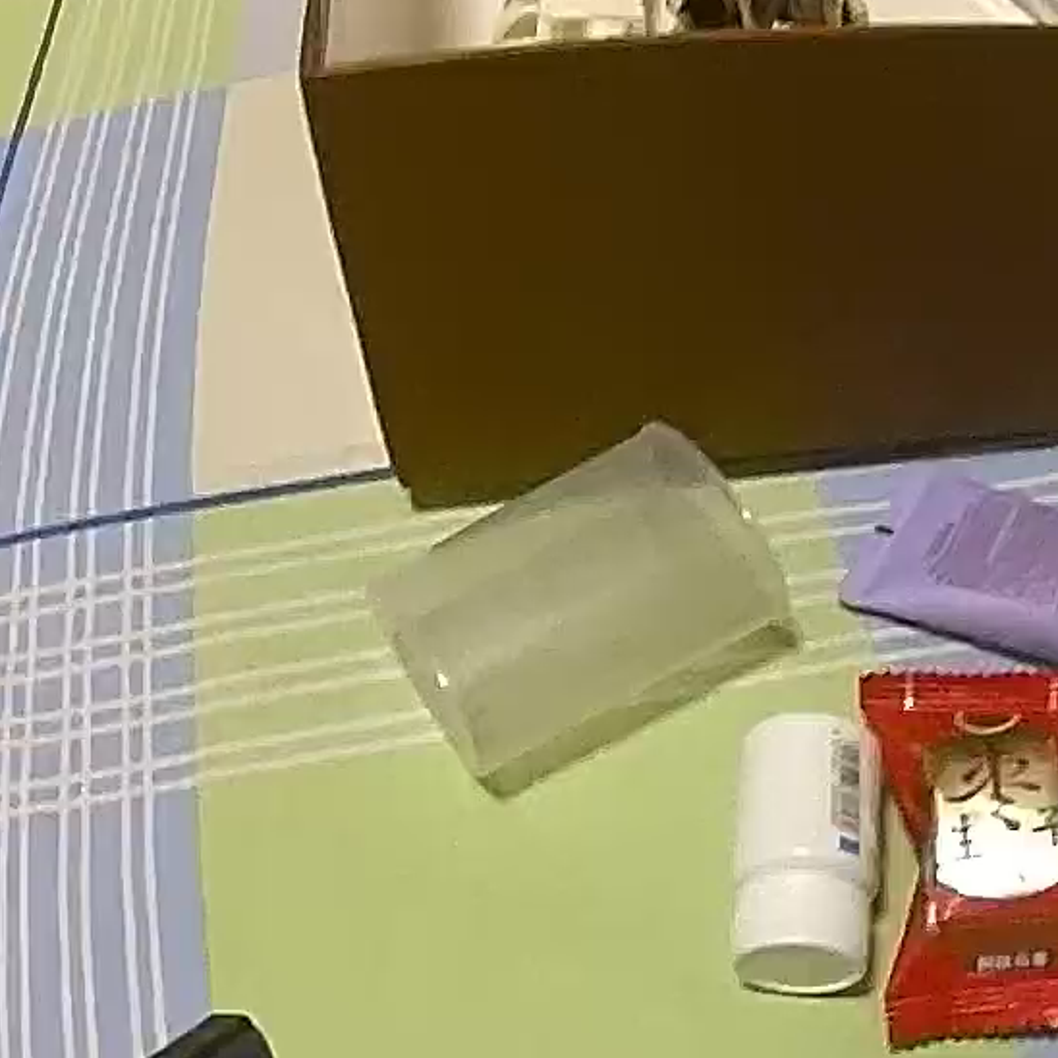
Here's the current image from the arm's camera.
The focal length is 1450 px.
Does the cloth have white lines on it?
Yes, it does.

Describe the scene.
Several small items lie on a checked cloth in green, blue and cream, including a translucent block-shaped object, a white bottle, a red packet and a purple packet or tube. A large dark brown box stands behind them with some things inside it.

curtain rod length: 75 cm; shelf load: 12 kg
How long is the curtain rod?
75 cm.

Quick check: the small white bottle at (804, 850) wider than 45 millimeters? (Y/N)
N.

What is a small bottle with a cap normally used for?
Holding pills or liquids.

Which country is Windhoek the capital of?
Namibia.

